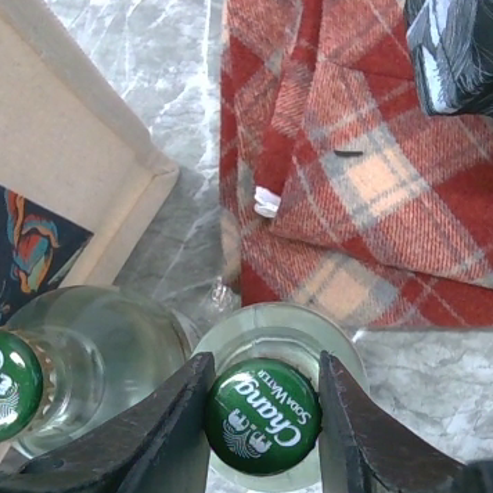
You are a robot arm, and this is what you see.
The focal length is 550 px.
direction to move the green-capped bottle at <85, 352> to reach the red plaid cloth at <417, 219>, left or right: right
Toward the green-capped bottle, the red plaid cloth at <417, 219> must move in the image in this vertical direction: down.
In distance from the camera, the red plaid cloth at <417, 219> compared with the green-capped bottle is farther.
